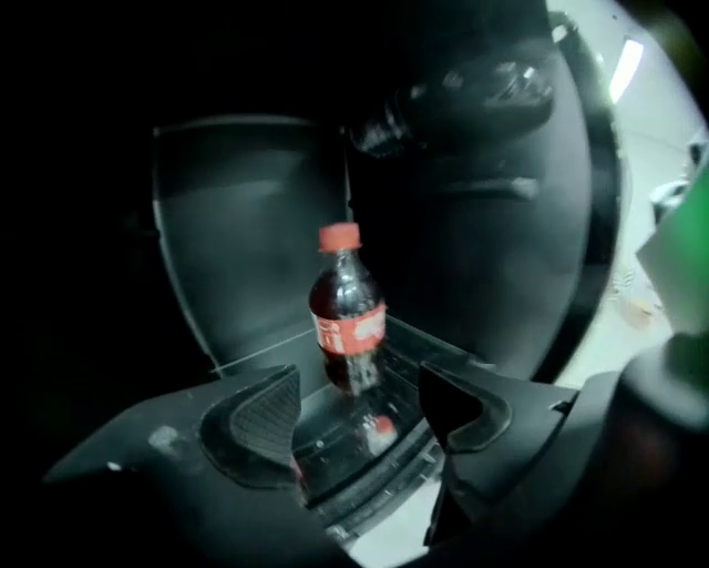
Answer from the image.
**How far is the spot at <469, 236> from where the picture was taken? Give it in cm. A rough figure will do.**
About 34 centimeters from the camera.

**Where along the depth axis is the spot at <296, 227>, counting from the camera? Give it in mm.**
The spot at <296, 227> sits about 532 millimeters away.

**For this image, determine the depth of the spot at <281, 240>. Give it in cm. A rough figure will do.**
About 51 centimeters.

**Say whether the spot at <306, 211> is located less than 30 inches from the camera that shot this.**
yes

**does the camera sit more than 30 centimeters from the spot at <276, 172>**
yes

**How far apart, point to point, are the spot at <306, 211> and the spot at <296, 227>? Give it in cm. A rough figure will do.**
Around 7 centimeters.

